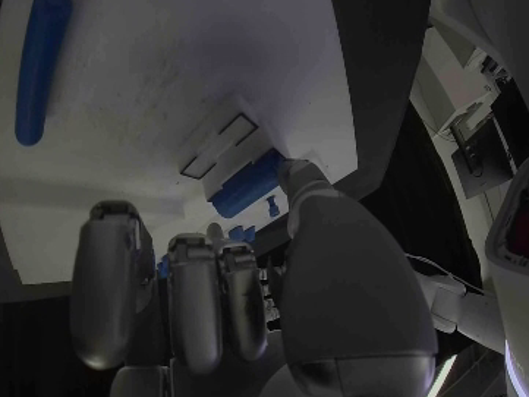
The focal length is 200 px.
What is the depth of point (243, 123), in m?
0.11
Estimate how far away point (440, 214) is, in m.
1.01
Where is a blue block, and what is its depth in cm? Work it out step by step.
Location: (257, 179)
Opposite edges: (215, 208), (284, 161)
Apparent size = √((284 - 215)² + (208 - 161)²) = 83 px
Physical size ≈ 6.2 cm
Depth = focal length × physical size / apparent size = 200 × 6.2 / 83 = 14.9 cm
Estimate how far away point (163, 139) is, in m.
0.11
